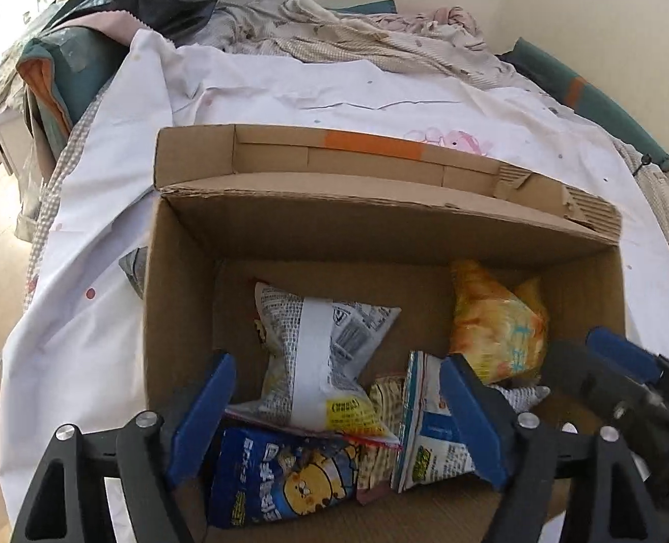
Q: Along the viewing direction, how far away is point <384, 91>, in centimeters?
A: 55.9 centimeters.
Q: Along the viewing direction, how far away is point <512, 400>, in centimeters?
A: 16.9 centimeters.
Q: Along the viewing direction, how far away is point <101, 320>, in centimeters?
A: 21.4 centimeters.
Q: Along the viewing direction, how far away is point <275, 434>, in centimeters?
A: 15.1 centimeters.
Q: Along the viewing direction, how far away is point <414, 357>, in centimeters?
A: 20.9 centimeters.
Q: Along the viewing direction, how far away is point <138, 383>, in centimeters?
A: 19.8 centimeters.
